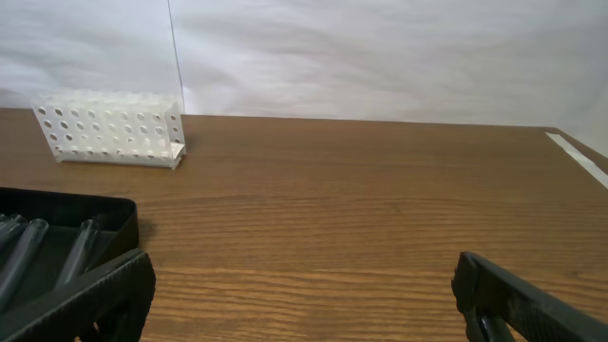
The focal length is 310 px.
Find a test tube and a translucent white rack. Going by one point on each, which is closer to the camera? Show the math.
Test tube: pixel (24, 252), depth ≈ 30.4 cm
Translucent white rack: pixel (104, 126), depth ≈ 43.1 cm
Compare the depths: 30.4 < 43.1
Closer: test tube
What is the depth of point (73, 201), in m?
0.33
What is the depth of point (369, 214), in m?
0.39
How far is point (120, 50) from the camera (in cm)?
56.1
